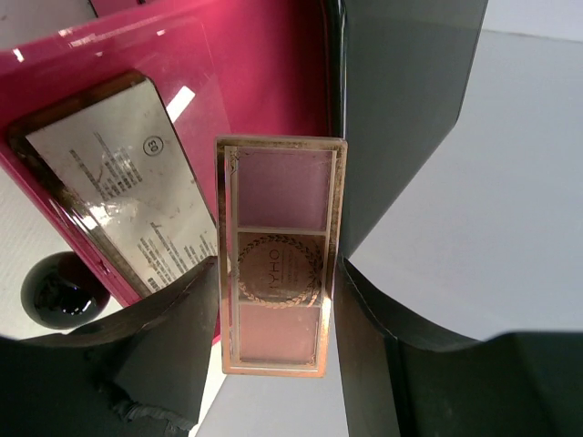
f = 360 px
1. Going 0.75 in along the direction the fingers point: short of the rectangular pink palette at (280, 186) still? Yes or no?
no
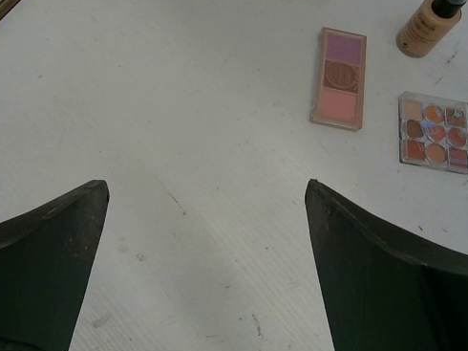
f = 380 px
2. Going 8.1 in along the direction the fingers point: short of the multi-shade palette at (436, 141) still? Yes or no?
no
